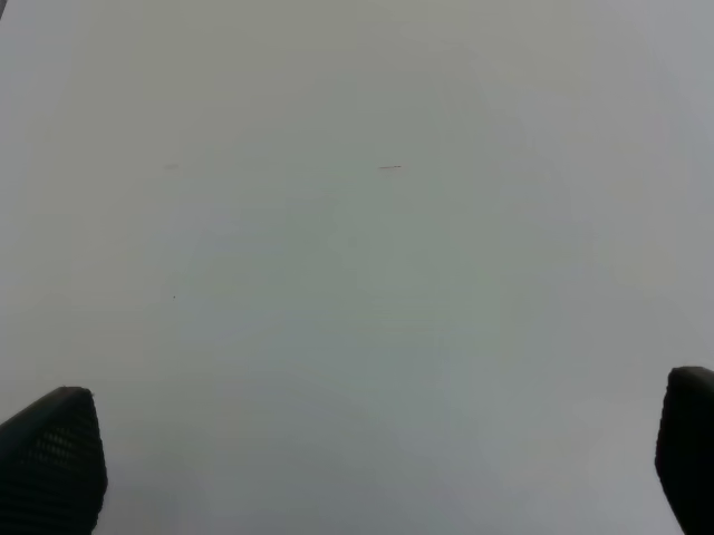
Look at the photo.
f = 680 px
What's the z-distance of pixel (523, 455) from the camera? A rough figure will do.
Approx. 14 in
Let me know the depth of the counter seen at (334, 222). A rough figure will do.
Approx. 17 in
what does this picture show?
a mostly bare, pale grey-white surface with a few faint marks, and dark gripper fingertips poking in at the lower left and right edges.
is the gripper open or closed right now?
it's open
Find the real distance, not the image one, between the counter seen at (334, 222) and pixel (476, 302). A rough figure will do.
Approx. 4 in
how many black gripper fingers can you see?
there are two black gripper fingers.
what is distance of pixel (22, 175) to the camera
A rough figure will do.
Approx. 18 in
